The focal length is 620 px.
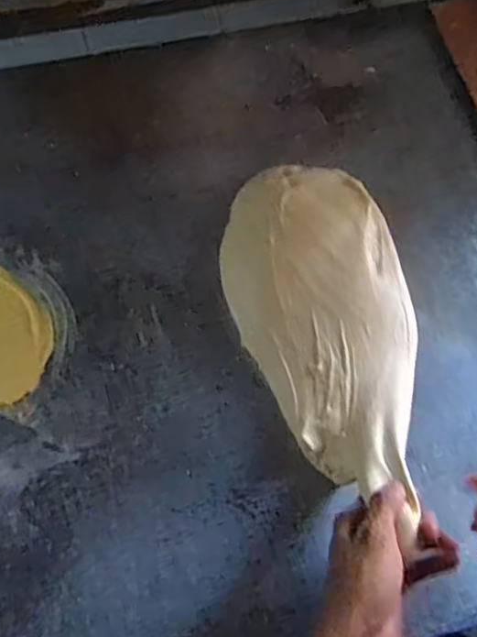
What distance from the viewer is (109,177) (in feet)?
2.05

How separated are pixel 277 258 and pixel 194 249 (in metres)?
0.09

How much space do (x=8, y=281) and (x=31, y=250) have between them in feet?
0.12

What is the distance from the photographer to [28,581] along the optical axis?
510 millimetres

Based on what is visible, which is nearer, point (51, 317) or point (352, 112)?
point (51, 317)

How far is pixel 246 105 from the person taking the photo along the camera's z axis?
66.5cm

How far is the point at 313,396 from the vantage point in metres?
0.54

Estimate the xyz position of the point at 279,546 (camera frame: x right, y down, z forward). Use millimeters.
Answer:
(35, 190, 530)

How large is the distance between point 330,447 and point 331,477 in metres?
0.03

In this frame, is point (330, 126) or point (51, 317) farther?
point (330, 126)

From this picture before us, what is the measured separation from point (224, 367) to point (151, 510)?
0.14 metres

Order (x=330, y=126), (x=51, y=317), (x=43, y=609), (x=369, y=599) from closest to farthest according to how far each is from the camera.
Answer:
1. (x=369, y=599)
2. (x=43, y=609)
3. (x=51, y=317)
4. (x=330, y=126)

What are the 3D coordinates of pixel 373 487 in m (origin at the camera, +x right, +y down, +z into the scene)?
(0.102, 0.127, 0.475)

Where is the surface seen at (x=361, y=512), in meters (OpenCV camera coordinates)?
(0.088, 0.138, 0.450)

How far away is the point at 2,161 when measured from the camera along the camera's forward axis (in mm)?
633

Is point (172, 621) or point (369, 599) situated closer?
point (369, 599)

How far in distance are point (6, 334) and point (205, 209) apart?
0.716ft

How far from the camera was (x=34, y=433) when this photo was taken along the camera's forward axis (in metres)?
0.54

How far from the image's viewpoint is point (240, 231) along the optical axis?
0.57 metres

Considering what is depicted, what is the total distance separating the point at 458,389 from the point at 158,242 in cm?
31.1

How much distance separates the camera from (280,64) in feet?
2.22

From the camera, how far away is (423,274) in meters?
0.60

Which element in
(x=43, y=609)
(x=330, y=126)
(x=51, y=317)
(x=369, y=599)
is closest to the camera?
(x=369, y=599)
